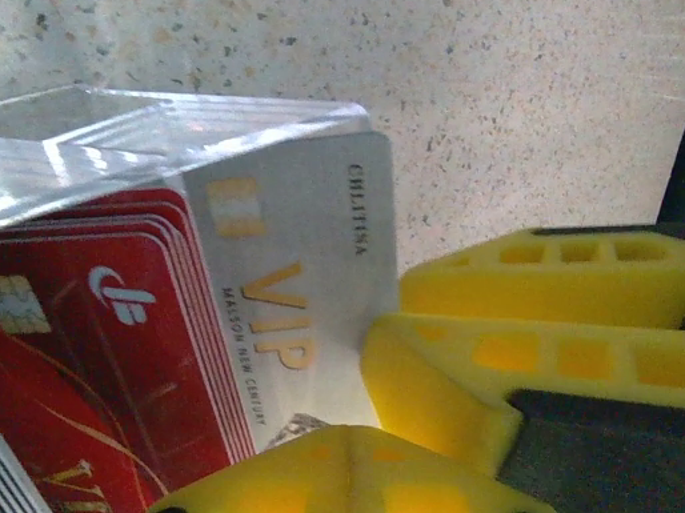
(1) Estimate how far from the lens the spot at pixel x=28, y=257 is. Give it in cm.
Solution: It's 7.3 cm away.
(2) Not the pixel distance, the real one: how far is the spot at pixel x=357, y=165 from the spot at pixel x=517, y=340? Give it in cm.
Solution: Approximately 4.0 cm.
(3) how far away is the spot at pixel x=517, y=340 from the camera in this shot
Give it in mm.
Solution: Depth: 89 mm.
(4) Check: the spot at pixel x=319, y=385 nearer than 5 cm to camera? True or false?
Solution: False
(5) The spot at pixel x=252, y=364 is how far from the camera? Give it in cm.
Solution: I'd estimate 9.7 cm.
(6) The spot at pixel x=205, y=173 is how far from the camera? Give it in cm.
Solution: That's 7.9 cm.
